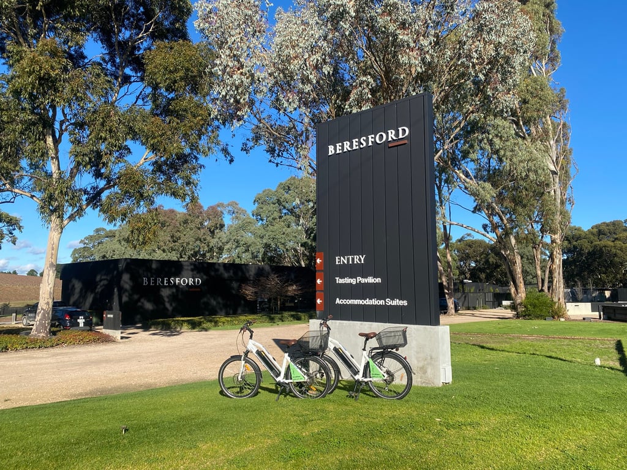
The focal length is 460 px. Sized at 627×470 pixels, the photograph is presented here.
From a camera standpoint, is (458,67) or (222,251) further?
(222,251)

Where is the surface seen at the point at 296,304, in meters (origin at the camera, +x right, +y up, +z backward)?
(-1.32, -5.45, -35.91)

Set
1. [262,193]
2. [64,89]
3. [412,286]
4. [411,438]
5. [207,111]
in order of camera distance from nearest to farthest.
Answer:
[411,438] → [412,286] → [64,89] → [207,111] → [262,193]

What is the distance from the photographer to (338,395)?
20.7 ft

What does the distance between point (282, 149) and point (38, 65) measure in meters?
12.6

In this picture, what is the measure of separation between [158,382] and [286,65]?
16639mm

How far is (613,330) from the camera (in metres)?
17.8

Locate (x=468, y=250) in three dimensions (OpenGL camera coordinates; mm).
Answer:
(22312, -2253, -66125)

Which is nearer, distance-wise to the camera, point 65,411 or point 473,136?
point 65,411

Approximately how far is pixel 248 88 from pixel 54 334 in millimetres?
13521

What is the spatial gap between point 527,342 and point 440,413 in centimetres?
1004

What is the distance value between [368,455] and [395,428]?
2.59 feet

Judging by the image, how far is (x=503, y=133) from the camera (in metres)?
25.4

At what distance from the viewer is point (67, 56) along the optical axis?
59.5ft

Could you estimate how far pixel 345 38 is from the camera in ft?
69.5

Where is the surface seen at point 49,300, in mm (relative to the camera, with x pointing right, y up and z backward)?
(-10037, -2477, -17406)

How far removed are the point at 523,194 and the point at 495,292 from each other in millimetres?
28917

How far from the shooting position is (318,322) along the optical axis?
8055 mm

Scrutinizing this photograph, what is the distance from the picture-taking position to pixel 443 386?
680cm

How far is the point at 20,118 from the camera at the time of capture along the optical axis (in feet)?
51.9

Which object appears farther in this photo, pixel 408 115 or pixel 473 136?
pixel 473 136

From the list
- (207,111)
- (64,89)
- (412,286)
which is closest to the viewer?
(412,286)

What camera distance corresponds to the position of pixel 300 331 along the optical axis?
2125 centimetres
